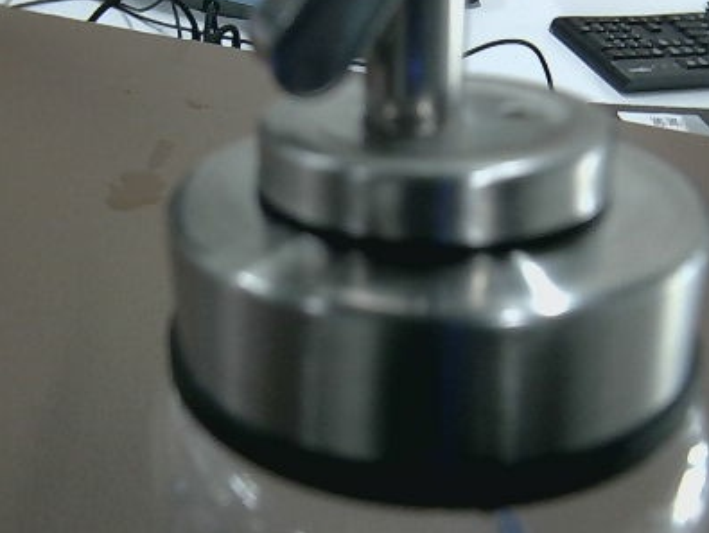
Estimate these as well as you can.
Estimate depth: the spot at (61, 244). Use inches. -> Roughly 15.4 in
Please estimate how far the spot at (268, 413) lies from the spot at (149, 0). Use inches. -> Roughly 25.4 in
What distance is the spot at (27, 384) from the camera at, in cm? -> Roughly 33.0 cm
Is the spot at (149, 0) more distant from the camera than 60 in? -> No
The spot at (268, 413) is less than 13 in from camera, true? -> Yes
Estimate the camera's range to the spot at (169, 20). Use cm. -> Roughly 76.6 cm
